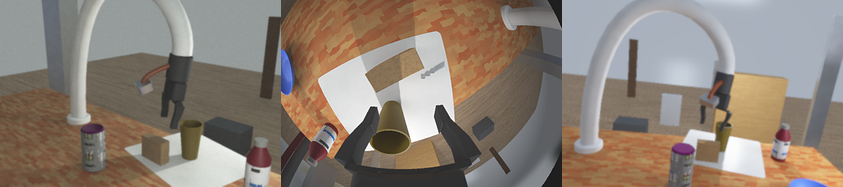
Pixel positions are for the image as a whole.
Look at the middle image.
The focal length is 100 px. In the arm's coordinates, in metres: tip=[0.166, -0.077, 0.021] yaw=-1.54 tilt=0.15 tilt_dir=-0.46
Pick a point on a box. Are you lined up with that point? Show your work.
Box: at (394, 69)
Going straight down, the gripper lands at: (402, 84)
Gap right in the image ≈ -0.013 m
Gap up in the image ≈ 0.046 m
Image right, in the arm's axes = (cos(yaw), sin(yaw)) = (cos(-1.54), sin(-1.54)) = (0.031, -1.000)
Image up, in the arm's axes = (-sin(yaw), cos(yaw)) = (1.000, 0.031)
Move = gap right × image right + gap up × image up = -0.013 × (0.031, -1.000) + 0.046 × (1.000, 0.031) = (0.046, 0.014) m
Goal = tip + move = (0.166, -0.077) + (0.046, 0.014) = (0.212, -0.063) m
Length of the move = √(0.046² + 0.014²) = 0.048 m
Lined up (within 0.02 m)? 0.048 ≥ 0.02, so no
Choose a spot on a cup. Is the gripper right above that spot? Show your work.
Cup: at (391, 138)
Going straight down, the gripper lands at: (402, 84)
Gap right in the image ≈ -0.029 m
Gap up in the image ≈ -0.087 m
Image right, in the arm's axes = (cos(yaw), sin(yaw)) = (cos(-1.54), sin(-1.54)) = (0.031, -1.000)
Image up, in the arm's axes = (-sin(yaw), cos(yaw)) = (1.000, 0.031)
Move = gap right × image right + gap up × image up = -0.029 × (0.031, -1.000) + (-0.087) × (1.000, 0.031) = (-0.088, 0.026) m
Goal = tip + move = (0.166, -0.077) + (-0.088, 0.026) = (0.078, -0.051) m
Length of the move = √((-0.088)² + 0.026²) = 0.092 m
Lined up (within 0.02 m)? 0.092 ≥ 0.02, so no
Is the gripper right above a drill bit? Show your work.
Drill bit: at (433, 72)
Going straight down, the gripper lands at: (402, 84)
Gap right in the image ≈ 0.069 m
Gap up in the image ≈ 0.026 m
Image right, in the arm's axes = (cos(yaw), sin(yaw)) = (cos(-1.54), sin(-1.54)) = (0.031, -1.000)
Image up, in the arm's axes = (-sin(yaw), cos(yaw)) = (1.000, 0.031)
Move = gap right × image right + gap up × image up = 0.069 × (0.031, -1.000) + 0.026 × (1.000, 0.031) = (0.028, -0.068) m
Goal = tip + move = (0.166, -0.077) + (0.028, -0.068) = (0.194, -0.145) m
Length of the move = √(0.028² + (-0.068)²) = 0.074 m
Lined up (within 0.02 m)? 0.074 ≥ 0.02, so no
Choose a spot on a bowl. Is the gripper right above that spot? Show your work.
Bowl: at (290, 76)
Going straight down, the gripper lands at: (402, 84)
Gap right in the image ≈ -0.362 m
Gap up in the image ≈ 0.055 m
Image right, in the arm's axes = (cos(yaw), sin(yaw)) = (cos(-1.54), sin(-1.54)) = (0.031, -1.000)
Image up, in the arm's axes = (-sin(yaw), cos(yaw)) = (1.000, 0.031)
Move = gap right × image right + gap up × image up = -0.362 × (0.031, -1.000) + 0.055 × (1.000, 0.031) = (0.044, 0.364) m
Goal = tip + move = (0.166, -0.077) + (0.044, 0.364) = (0.210, 0.287) m
Length of the move = √(0.044² + 0.364²) = 0.367 m
Lined up (within 0.02 m)? 0.367 ≥ 0.02, so no
